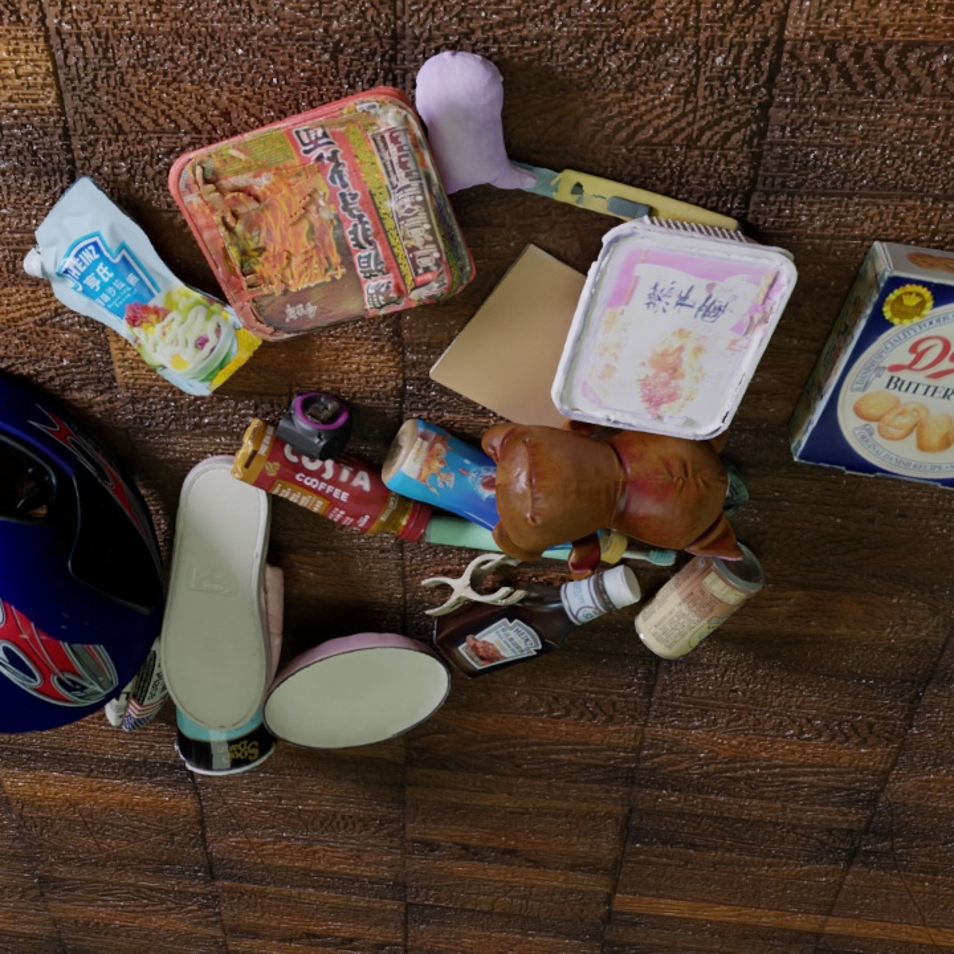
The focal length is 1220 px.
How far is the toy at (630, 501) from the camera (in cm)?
96.9
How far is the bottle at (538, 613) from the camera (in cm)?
114.3
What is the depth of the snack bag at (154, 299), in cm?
97.4
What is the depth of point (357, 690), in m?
1.200
